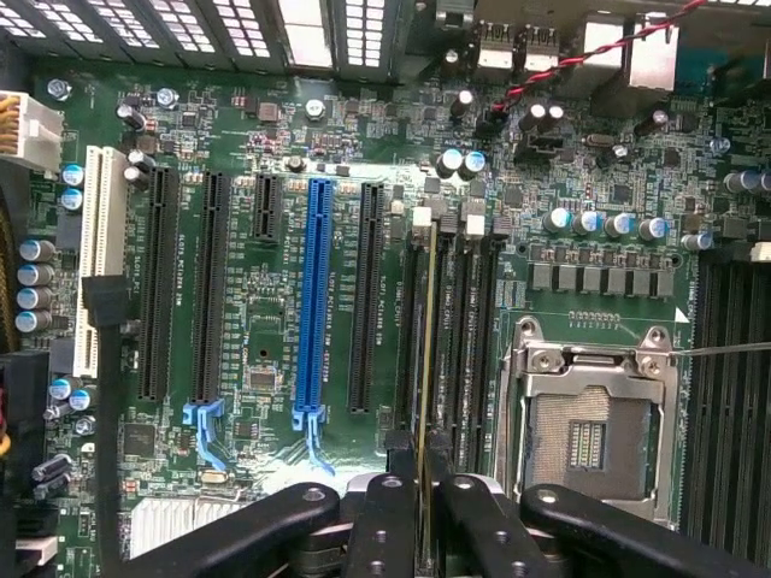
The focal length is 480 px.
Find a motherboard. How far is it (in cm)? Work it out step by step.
Location: (354, 267)
Edges: (30, 318), (690, 346)
Size in the image = sqrt((690 - 30)**2 + (346 - 318)**2) = 661 px
Physical size ~ 26.7 cm
Depth = focal length * physical size / size in the image = 480 * 26.7 / 661 = 19.4 cm
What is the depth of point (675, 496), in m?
0.200
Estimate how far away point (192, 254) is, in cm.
18.9
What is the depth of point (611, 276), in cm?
19.2
